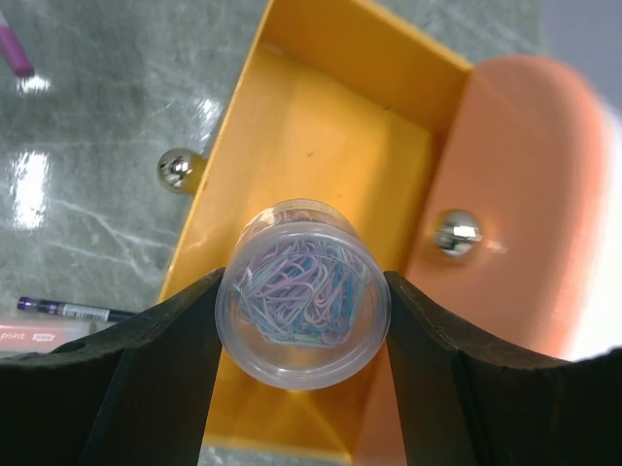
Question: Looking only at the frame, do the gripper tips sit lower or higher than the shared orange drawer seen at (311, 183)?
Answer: lower

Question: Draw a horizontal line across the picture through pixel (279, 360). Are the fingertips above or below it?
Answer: above

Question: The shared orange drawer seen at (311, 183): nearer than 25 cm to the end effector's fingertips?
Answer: yes

